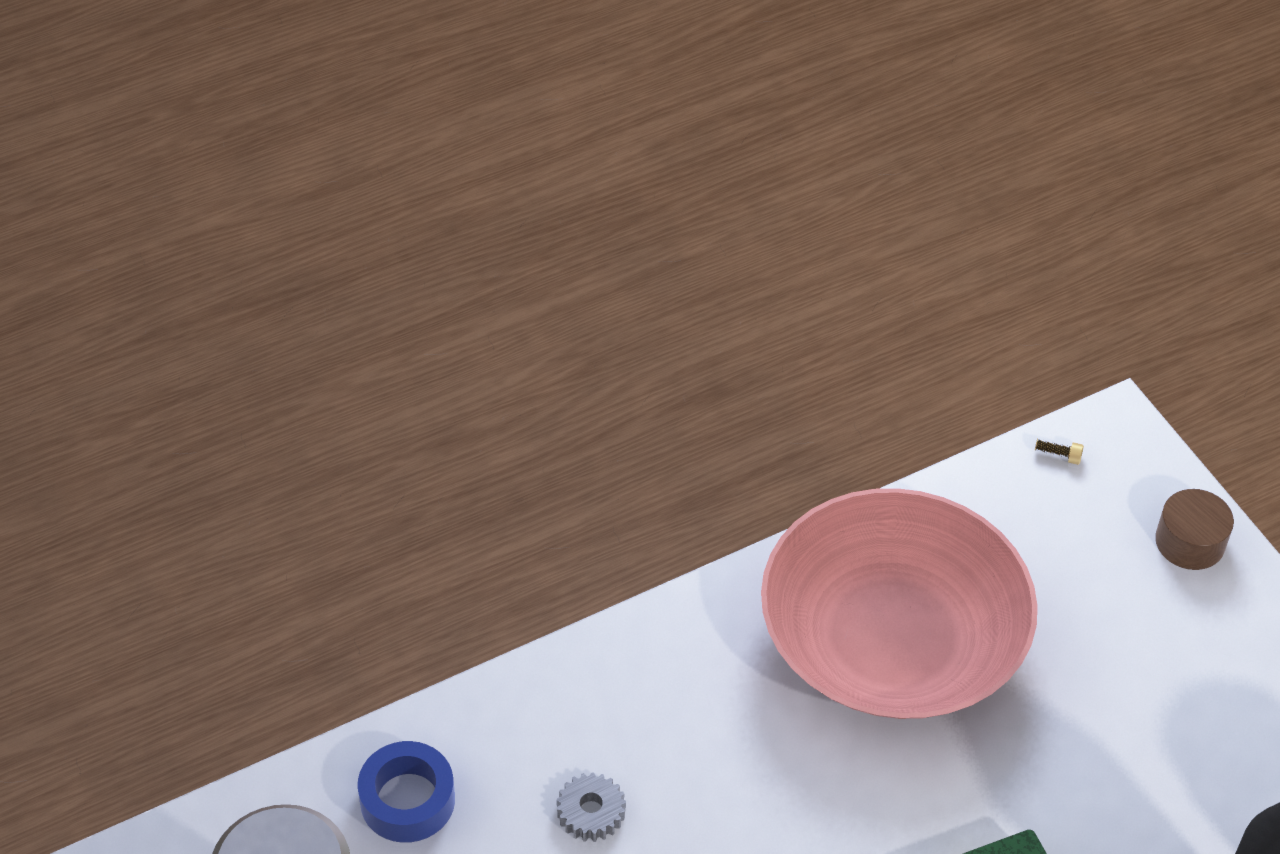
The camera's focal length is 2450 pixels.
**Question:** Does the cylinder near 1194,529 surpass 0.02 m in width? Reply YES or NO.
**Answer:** YES

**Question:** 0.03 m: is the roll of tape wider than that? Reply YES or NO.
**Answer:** YES

